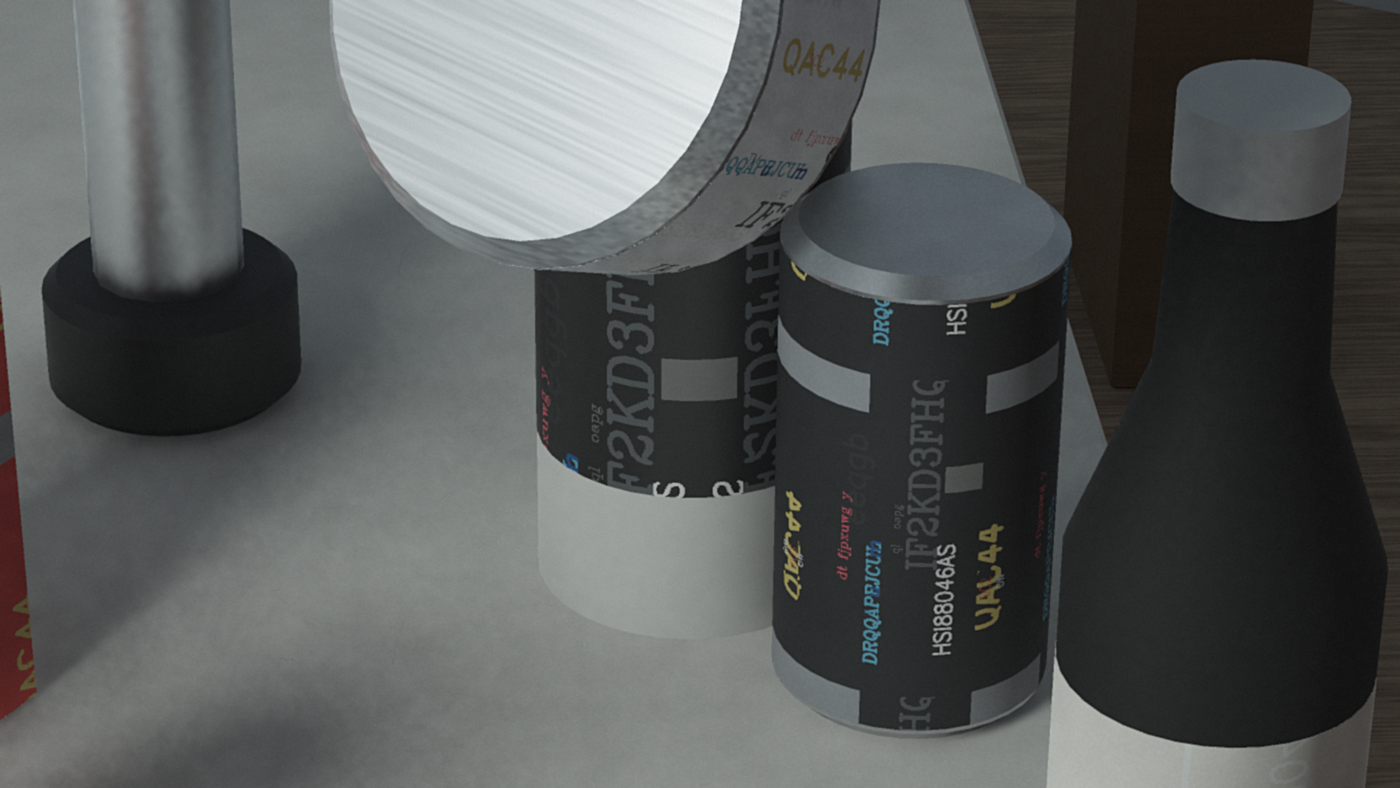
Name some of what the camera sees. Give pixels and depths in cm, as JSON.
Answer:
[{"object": "can", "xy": [917, 446], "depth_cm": 86.3}]

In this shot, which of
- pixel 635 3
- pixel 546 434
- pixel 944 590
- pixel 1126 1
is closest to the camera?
pixel 635 3

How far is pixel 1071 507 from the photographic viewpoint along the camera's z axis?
1.00 meters

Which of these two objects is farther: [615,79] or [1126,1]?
[1126,1]

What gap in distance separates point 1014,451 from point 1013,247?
0.05m

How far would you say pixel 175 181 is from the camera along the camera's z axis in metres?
1.00

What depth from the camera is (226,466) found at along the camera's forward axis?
1.01m

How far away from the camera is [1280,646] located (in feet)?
2.26

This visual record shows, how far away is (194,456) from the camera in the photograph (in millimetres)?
1020

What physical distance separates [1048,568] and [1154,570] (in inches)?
8.42

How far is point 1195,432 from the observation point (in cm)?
68.5

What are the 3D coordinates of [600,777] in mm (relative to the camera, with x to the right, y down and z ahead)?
(-23, 89, 891)

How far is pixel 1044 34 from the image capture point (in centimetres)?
340.8

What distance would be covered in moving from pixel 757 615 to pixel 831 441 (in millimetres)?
87

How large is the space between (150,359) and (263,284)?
38 mm

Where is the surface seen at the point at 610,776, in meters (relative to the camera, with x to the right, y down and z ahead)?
(-0.021, 0.088, 0.891)

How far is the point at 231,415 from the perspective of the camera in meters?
1.03
